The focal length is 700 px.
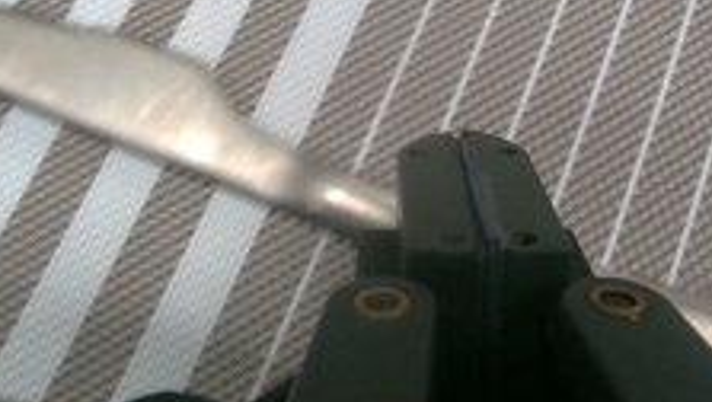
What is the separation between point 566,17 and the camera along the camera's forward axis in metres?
0.14

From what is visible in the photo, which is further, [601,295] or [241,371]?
[241,371]

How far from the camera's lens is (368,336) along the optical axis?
0.07 meters

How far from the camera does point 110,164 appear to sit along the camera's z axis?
13.7 cm

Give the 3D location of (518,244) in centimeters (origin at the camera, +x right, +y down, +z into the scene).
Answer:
(1.8, 0.5, 7.8)

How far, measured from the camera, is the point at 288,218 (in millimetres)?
134

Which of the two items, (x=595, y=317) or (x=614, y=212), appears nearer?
(x=595, y=317)

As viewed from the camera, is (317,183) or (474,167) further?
(317,183)

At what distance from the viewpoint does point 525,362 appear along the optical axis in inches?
3.12

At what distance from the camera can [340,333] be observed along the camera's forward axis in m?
0.07

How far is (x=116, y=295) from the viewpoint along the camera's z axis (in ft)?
0.43

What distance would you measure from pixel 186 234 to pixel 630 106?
91 mm

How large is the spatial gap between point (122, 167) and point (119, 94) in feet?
0.05

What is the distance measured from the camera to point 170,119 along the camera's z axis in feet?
0.45

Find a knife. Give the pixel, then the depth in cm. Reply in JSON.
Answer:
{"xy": [84, 87], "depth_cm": 13.9}

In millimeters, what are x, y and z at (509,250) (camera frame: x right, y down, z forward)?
(17, 5, 77)

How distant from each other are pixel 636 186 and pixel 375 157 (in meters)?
0.05

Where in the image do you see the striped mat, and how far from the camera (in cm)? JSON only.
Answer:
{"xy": [704, 7], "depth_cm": 13.9}

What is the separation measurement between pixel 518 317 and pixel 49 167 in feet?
0.33
